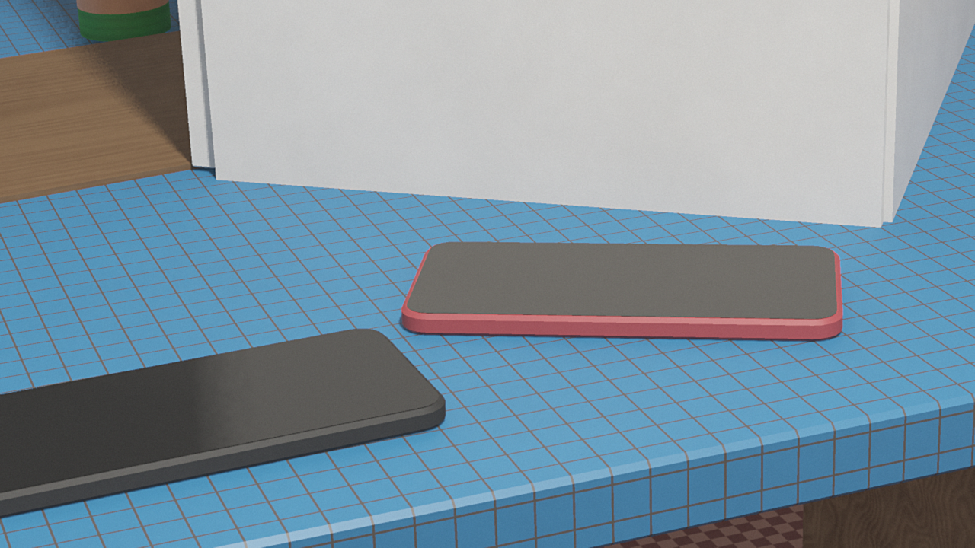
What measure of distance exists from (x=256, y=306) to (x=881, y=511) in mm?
1113

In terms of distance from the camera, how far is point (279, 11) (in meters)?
0.91

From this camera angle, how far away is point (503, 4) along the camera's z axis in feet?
2.89

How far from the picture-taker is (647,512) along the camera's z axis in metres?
0.69

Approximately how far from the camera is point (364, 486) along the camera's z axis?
0.67 m

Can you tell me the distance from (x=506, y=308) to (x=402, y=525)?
14.2cm

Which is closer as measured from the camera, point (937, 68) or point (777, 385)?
point (777, 385)

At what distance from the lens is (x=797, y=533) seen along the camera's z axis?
96.32 inches

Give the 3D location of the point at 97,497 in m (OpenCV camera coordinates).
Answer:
(-0.119, 0.068, 0.672)

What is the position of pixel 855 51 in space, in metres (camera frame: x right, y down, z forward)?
(0.141, -0.085, 0.844)

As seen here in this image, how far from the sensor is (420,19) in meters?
0.89

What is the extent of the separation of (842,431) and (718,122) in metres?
0.20

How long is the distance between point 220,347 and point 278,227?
12.1 centimetres

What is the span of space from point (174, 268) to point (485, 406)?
18.2cm

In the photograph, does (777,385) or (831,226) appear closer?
(777,385)

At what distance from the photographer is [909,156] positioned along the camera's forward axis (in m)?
0.91

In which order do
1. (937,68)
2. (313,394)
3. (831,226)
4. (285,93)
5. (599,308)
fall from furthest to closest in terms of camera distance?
(937,68) > (285,93) > (831,226) > (599,308) > (313,394)

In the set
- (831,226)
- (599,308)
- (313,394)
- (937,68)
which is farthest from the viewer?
(937,68)

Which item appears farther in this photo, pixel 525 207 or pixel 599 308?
pixel 525 207

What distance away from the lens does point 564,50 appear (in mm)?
880

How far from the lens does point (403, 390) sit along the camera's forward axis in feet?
2.36

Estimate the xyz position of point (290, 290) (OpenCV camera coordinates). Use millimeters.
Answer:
(-74, 6, 827)

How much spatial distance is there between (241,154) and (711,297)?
251mm
